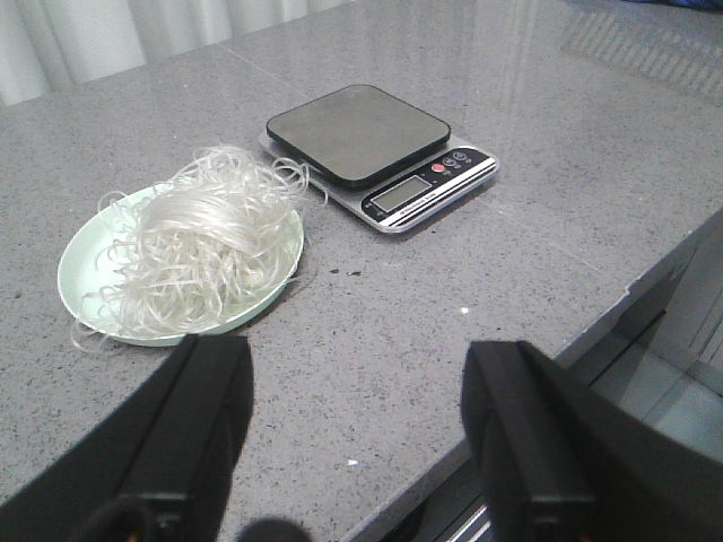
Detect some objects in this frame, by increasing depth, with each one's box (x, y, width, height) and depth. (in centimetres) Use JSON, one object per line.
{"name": "white rice noodle bundle", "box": [88, 146, 220, 192], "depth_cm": 37.2}
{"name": "pale green plate", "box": [58, 187, 246, 160], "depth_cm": 42.9}
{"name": "silver digital kitchen scale", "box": [259, 85, 240, 149], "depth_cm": 48.6}

